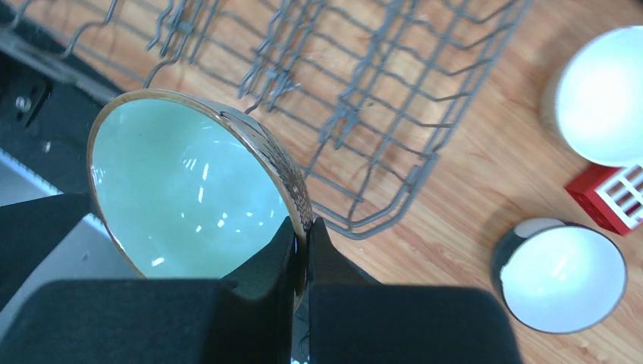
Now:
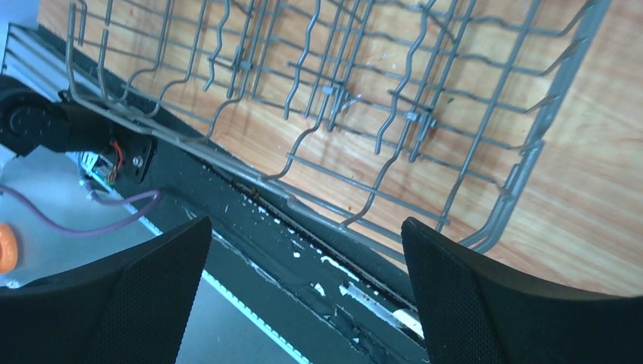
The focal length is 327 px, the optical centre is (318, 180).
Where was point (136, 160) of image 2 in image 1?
[20, 100]
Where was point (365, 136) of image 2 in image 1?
[298, 121]
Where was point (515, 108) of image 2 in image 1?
[414, 120]
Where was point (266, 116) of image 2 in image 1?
[202, 84]
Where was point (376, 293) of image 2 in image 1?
hidden
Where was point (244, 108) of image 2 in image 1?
[177, 70]
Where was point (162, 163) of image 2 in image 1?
[61, 112]
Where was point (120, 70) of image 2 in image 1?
out of view
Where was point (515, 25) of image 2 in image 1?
[423, 58]
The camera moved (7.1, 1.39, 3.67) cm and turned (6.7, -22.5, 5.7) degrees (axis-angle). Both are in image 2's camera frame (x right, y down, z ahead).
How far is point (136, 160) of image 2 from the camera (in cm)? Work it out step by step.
Same point in image 1: (20, 100)
Lens distortion: small
With the camera's turn undone = (20, 100) rotated by (-6.7, 22.5, -5.7) degrees = (199, 170)
Parallax in x = 199 - 136 = 63 px
Pixels from centre = 199 - 318 = -119 px
Depth = (focal length · move right - pixels from centre · move ahead) / parallax = (327 · 7.1 - (-119) · 3.67) / 63 = (2321.7 - (-436.73)) / 63 = 2758.43 / 63 = 43.8 cm
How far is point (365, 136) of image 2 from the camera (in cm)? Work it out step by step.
Same point in image 1: (298, 121)
Lens distortion: small
With the camera's turn undone = (298, 121) rotated by (-6.7, 22.5, -5.7) degrees = (426, 154)
Parallax in x = 426 - 365 = 61 px
Pixels from centre = 426 - 318 = 108 px
Depth = (focal length · move right - pixels from centre · move ahead) / parallax = (327 · 7.1 - 108 · 3.67) / 61 = (2321.7 - 396.36) / 61 = 1925.34 / 61 = 31.6 cm
